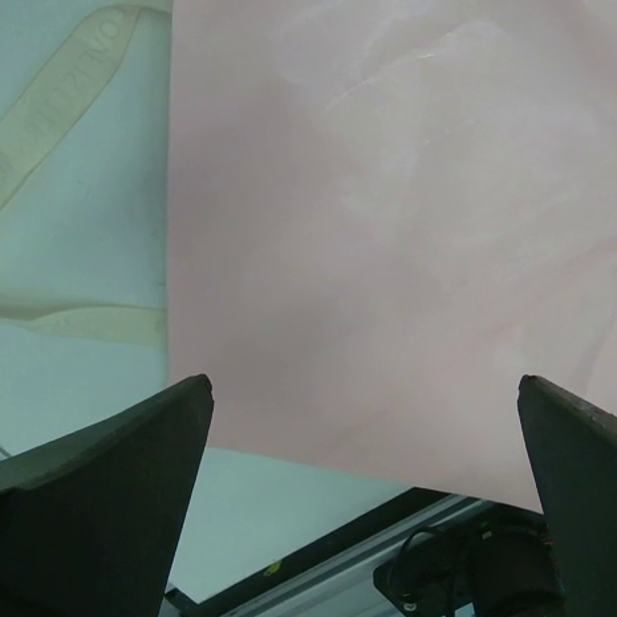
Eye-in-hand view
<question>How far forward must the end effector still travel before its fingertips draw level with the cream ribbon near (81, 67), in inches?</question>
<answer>7.0 in or so.</answer>
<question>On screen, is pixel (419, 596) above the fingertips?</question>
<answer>No.</answer>
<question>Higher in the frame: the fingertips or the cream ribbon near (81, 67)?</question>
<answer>The cream ribbon near (81, 67) is higher in the frame.</answer>
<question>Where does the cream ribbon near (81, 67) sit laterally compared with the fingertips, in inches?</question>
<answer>5.5 in to the left, approximately.</answer>
